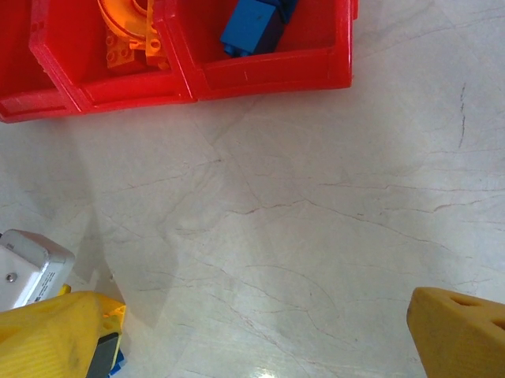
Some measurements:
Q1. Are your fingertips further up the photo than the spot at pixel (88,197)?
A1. no

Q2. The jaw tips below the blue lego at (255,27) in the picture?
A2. yes

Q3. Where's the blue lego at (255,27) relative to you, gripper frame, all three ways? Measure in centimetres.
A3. 0.2 centimetres to the right, 8.0 centimetres up, 19.5 centimetres forward

